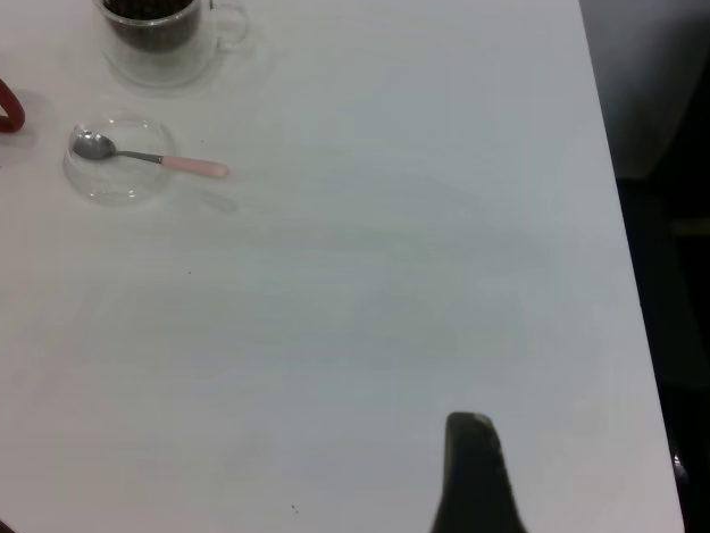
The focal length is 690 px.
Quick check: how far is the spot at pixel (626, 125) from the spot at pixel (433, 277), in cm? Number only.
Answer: 62
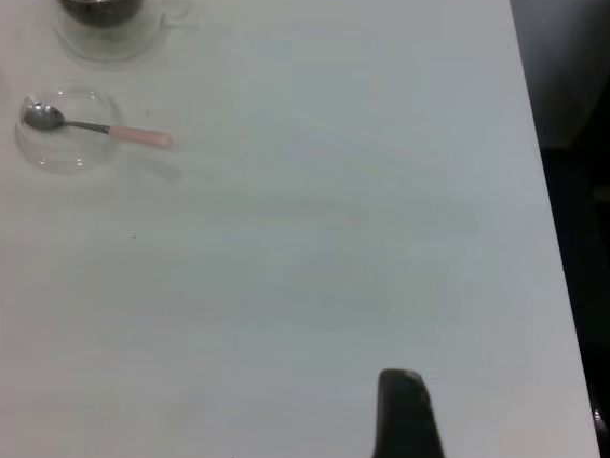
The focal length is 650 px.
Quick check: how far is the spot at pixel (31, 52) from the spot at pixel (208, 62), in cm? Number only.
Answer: 16
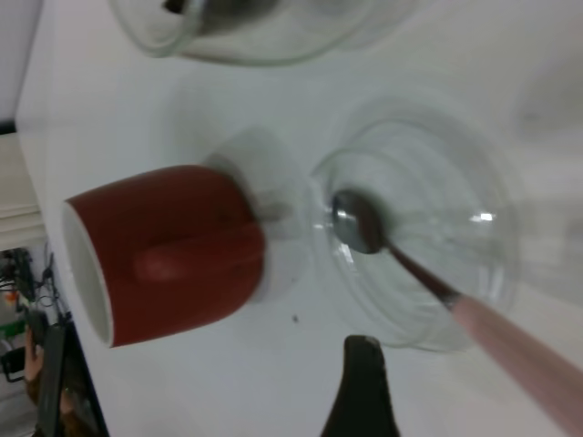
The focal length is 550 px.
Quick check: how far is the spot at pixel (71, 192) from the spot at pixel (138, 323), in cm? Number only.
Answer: 44
